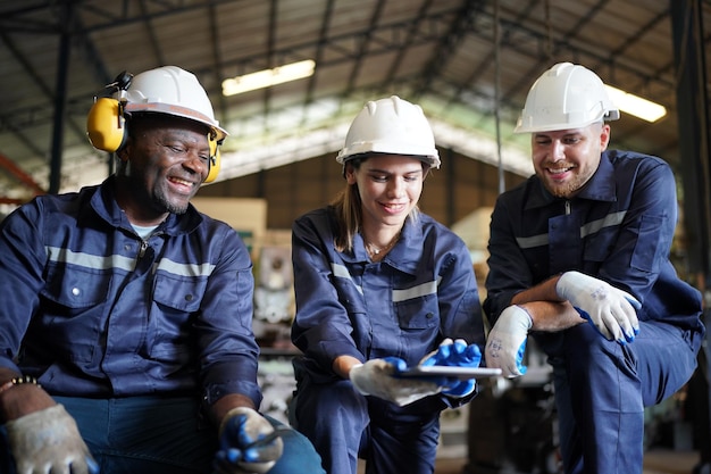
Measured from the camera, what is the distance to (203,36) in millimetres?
11391

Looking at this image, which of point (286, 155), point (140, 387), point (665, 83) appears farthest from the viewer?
point (286, 155)

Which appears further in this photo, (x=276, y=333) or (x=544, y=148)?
(x=276, y=333)

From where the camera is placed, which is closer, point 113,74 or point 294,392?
point 294,392

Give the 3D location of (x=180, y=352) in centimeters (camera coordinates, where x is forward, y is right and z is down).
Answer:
(197, -50, 33)

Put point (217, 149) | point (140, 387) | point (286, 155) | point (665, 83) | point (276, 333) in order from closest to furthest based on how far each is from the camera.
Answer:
point (140, 387) → point (217, 149) → point (276, 333) → point (665, 83) → point (286, 155)

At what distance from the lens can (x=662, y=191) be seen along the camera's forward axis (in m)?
2.41

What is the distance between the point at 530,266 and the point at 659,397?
0.64m

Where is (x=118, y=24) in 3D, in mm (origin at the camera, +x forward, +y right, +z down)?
(9359, -3187, -2858)

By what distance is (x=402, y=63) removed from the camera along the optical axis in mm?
16562

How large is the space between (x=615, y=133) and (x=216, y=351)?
16.1 meters

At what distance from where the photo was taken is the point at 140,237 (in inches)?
79.0

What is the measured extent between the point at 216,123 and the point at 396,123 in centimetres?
59

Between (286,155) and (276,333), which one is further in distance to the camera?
(286,155)

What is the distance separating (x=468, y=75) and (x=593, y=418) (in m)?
15.5

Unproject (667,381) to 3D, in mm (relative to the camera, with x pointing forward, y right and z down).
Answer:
(2396, 1074, 497)

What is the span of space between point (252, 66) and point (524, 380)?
32.1 ft

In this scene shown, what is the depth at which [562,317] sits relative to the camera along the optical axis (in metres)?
2.25

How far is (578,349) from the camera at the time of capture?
2170 mm

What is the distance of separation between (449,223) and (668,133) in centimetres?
712

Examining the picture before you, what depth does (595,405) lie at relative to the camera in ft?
6.78

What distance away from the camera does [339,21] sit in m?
12.9

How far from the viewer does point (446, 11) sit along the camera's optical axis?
46.2ft
